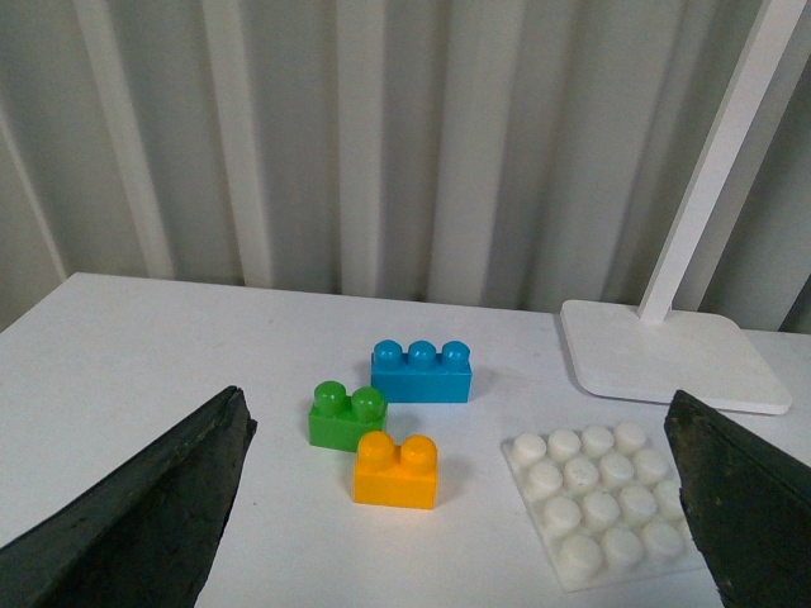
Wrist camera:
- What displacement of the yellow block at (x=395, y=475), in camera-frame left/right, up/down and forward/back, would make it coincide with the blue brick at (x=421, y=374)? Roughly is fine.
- Right 2cm; up 7cm; forward 10cm
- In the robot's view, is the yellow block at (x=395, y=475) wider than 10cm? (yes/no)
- No
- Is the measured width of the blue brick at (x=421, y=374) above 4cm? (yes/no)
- Yes
